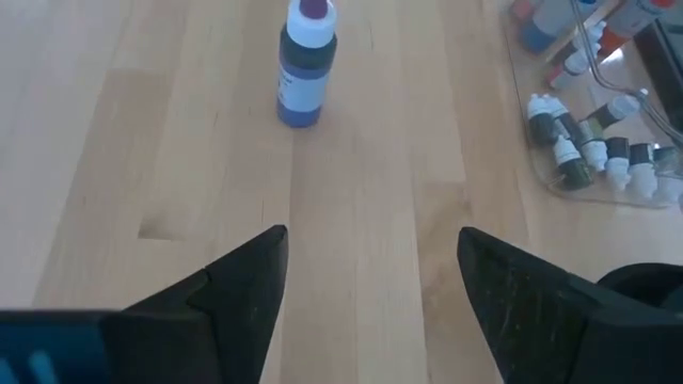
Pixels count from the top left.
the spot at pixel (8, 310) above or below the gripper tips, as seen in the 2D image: Below.
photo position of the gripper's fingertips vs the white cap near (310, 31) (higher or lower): Lower.
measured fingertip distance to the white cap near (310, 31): 0.14 m.
